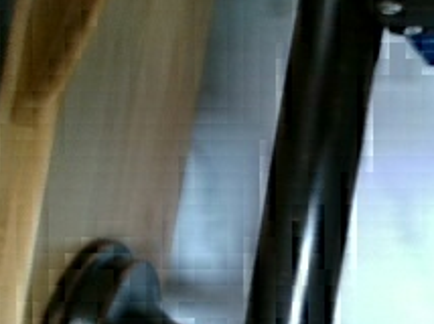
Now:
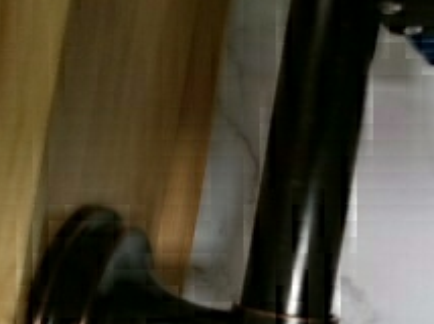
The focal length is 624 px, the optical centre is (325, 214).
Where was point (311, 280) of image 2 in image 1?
moved
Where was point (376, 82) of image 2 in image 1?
hidden
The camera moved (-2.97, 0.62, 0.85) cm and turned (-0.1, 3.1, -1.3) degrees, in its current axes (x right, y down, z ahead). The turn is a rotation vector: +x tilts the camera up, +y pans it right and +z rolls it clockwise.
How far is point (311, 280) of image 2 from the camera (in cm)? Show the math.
In image 1: it moved, so can't triangulate
Depth ≈ 13.2 cm
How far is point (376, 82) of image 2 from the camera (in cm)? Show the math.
In image 1: hidden, so can't triangulate
Depth ≈ 24.1 cm
